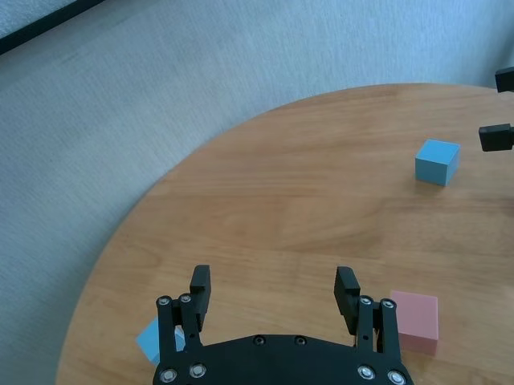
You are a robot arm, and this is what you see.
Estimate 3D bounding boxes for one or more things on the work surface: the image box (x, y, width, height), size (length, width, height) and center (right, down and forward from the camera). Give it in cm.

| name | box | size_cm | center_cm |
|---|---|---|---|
| blue cube | [415, 139, 45, 47] | [3.3, 3.2, 3.1] | [18.0, -2.7, 31.3] |

